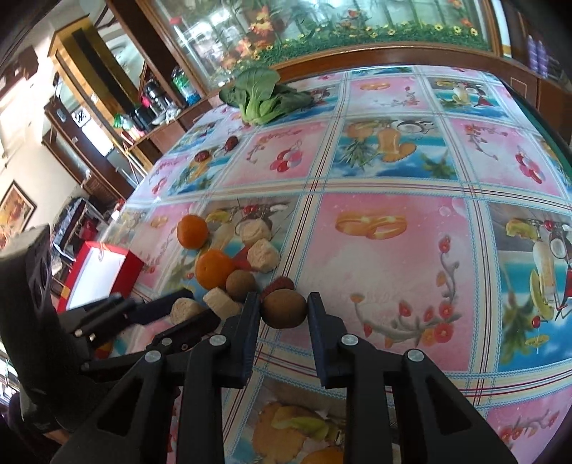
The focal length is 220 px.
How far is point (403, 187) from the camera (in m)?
0.160
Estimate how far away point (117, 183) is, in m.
2.808
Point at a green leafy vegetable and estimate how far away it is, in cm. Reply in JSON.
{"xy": [257, 92], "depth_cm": 29.7}
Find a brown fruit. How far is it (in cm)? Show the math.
Location: (285, 308)
Edge pixels: (284, 288), (284, 328)
Size in pixels = 328 − 288 = 40 px
Physical size ≈ 2.2 cm
Distance from the camera = focal length × physical size / size in pixels = 220 × 2.2 / 40 = 12.1 cm
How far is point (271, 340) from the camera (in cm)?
13.5
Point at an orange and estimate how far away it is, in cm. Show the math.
Location: (191, 227)
Edge pixels: (192, 214), (192, 249)
Size in pixels = 249 − 214 = 35 px
Physical size ≈ 3.4 cm
Distance from the camera = focal length × physical size / size in pixels = 220 × 3.4 / 35 = 21.4 cm
